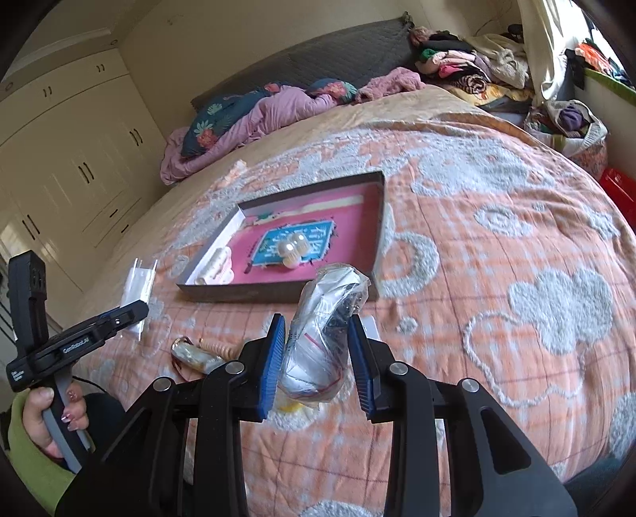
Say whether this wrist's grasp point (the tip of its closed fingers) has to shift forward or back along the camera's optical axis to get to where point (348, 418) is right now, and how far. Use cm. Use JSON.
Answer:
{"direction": "forward", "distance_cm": 4.0}

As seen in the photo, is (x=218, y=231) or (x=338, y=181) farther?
(x=218, y=231)

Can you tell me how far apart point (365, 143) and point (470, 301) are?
1.772 feet

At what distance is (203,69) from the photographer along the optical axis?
1.71 metres

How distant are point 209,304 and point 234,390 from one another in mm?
296

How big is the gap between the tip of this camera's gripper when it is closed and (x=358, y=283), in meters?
0.04

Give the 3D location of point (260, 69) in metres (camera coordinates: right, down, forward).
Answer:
(-0.478, -1.657, 1.592)

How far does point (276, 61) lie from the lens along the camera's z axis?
1.53 metres

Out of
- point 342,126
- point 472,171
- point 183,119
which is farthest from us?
point 183,119

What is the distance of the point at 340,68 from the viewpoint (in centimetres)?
147.0

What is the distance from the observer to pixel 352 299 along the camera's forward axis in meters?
0.14

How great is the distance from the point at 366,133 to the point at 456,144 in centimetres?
30.4

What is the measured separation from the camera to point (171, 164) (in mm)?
1439

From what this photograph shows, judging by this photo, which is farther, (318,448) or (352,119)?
(352,119)

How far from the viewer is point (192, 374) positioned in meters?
0.25

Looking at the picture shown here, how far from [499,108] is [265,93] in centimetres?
160.2

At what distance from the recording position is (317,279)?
14.3 centimetres

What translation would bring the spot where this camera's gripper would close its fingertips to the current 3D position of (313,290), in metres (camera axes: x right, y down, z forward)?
(-0.003, -0.020, 0.007)

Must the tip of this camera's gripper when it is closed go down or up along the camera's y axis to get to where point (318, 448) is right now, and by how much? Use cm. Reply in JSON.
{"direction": "down", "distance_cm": 11.7}

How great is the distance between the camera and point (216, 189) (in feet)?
2.54

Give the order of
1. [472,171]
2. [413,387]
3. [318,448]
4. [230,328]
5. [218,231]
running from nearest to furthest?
[413,387] < [318,448] < [230,328] < [472,171] < [218,231]

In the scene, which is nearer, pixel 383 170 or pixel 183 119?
pixel 383 170

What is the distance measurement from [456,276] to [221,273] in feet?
1.01

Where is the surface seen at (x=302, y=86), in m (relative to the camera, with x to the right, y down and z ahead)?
(-0.112, -1.412, 1.609)

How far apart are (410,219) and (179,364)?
1.174ft

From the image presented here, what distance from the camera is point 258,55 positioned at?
160.8 cm

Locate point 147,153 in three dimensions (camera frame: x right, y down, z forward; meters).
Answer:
(-1.928, -1.227, 2.103)
